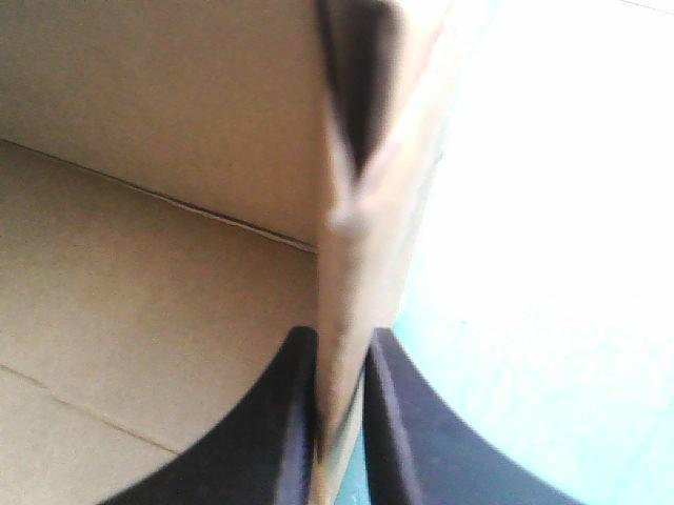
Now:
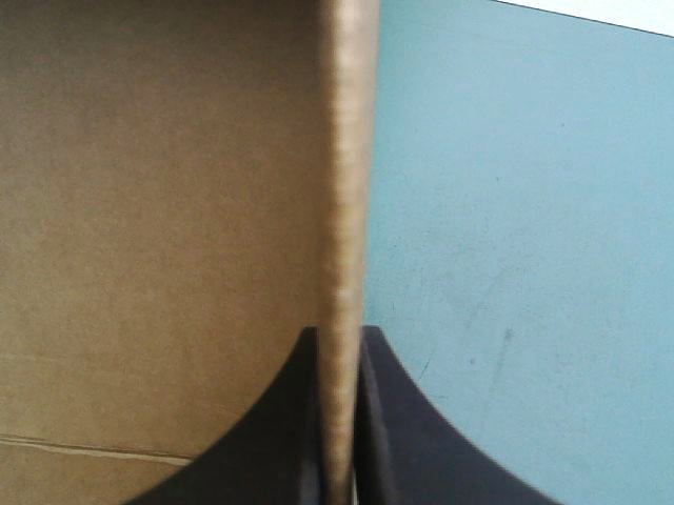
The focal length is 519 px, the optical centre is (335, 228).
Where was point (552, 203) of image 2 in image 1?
out of view
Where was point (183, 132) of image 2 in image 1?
out of view
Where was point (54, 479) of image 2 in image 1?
out of view
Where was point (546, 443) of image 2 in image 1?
out of view
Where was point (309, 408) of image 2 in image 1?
on the gripper
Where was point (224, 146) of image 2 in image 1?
out of view
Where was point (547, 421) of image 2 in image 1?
out of view
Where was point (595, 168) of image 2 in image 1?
out of view
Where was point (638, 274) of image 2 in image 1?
out of view
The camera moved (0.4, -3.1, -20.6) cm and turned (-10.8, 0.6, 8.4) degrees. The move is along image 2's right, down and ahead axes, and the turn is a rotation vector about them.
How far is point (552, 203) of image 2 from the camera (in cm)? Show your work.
Match in image 1: out of view, so can't triangulate
Estimated depth ≈ 47.3 cm
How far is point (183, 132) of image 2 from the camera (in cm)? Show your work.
Match in image 1: out of view, so can't triangulate
Estimated depth ≈ 18.0 cm
